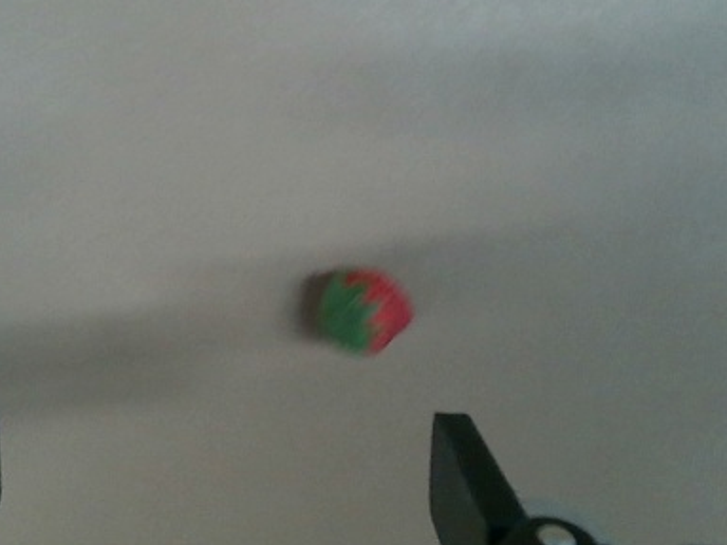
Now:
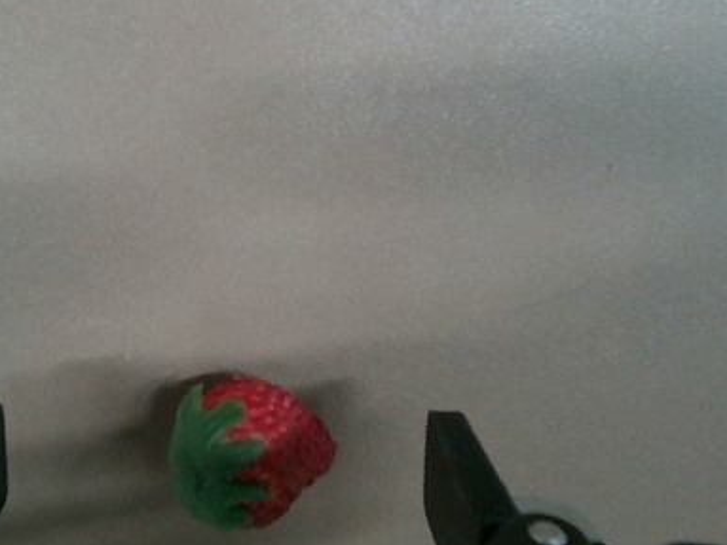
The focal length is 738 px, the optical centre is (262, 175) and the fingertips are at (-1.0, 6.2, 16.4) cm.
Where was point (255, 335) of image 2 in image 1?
[335, 233]
